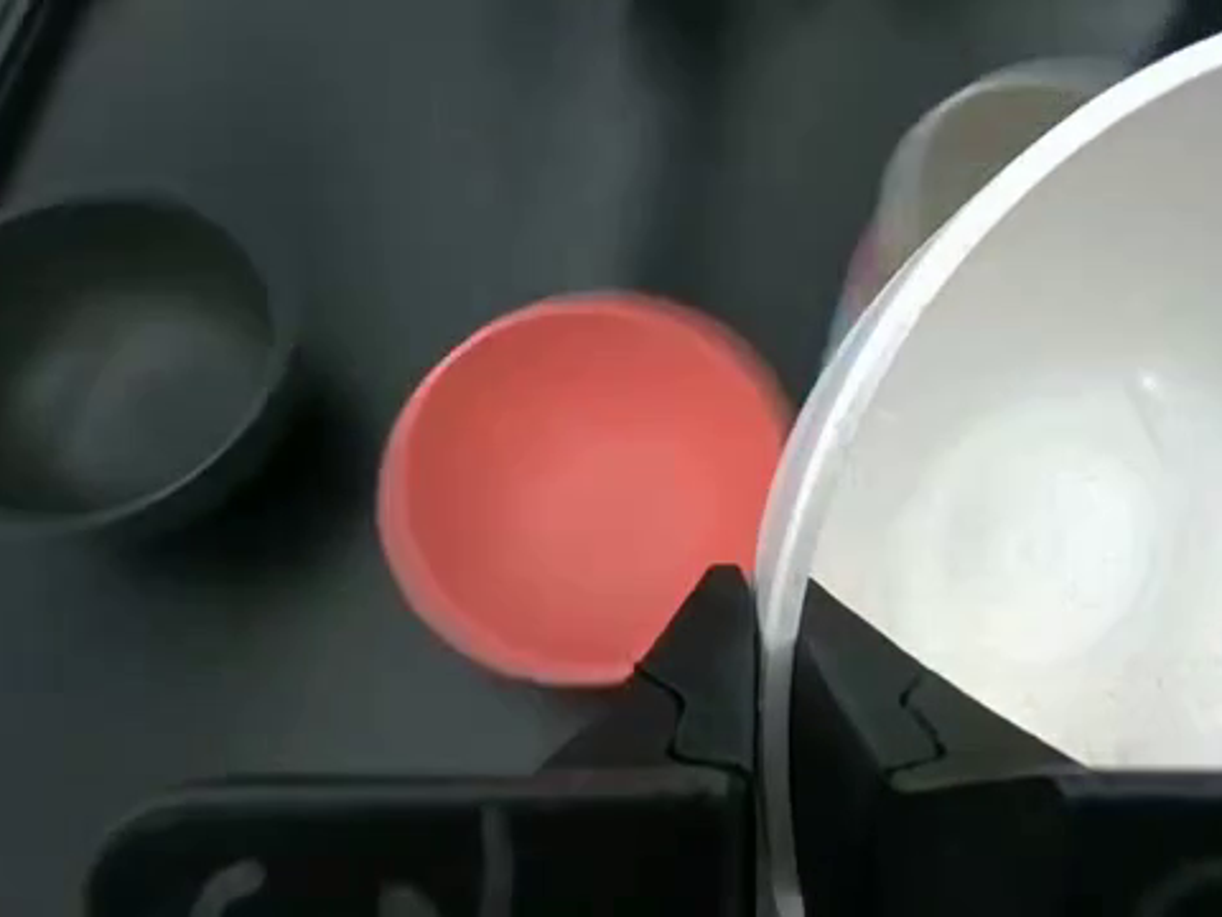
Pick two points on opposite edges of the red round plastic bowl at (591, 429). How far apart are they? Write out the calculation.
Actual span: about 15.6 cm
Opposite edges: (423, 618), (734, 340)
Apparent span = sqrt((734 - 423)^2 + (618 - 340)^2) = 417 px
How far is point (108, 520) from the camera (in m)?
0.289
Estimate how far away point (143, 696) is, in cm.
33.6
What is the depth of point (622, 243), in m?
0.434
